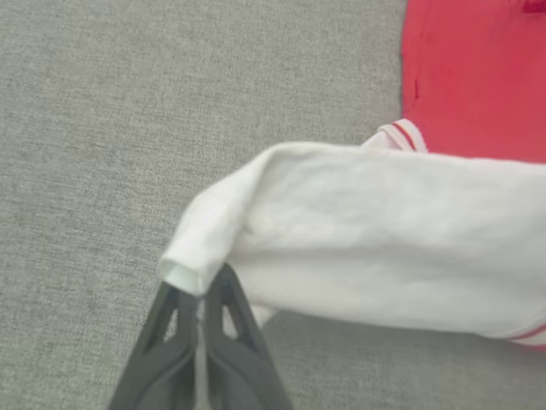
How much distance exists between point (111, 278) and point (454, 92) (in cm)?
19.3

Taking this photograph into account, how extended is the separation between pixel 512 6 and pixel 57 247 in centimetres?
30.0

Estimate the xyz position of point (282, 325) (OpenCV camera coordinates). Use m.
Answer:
(0.003, 0.041, 0.160)

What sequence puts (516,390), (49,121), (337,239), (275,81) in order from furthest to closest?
(275,81) → (49,121) → (516,390) → (337,239)

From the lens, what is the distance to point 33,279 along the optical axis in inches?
5.97

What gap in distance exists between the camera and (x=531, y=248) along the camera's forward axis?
131mm

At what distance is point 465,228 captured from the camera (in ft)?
0.415

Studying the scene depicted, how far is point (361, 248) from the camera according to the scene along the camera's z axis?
0.127 metres

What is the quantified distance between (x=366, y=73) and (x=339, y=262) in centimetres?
15.0

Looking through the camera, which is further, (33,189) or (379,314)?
(33,189)

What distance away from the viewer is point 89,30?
235 mm

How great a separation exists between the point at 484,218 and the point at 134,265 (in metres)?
0.109

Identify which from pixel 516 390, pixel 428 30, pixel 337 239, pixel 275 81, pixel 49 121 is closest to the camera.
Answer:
pixel 337 239

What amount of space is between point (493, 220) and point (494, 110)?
0.143 metres

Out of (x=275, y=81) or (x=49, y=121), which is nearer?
(x=49, y=121)

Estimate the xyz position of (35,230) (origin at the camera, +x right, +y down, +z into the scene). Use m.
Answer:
(-0.085, 0.009, 0.162)

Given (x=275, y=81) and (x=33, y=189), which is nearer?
(x=33, y=189)

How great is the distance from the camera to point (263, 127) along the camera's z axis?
0.692ft

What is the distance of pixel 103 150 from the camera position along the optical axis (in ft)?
0.614

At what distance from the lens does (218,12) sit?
0.873 feet

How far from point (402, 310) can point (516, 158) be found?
0.122 metres

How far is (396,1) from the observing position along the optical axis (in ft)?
1.034

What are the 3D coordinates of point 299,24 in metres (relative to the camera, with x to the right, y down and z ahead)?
(0.013, -0.099, 0.271)
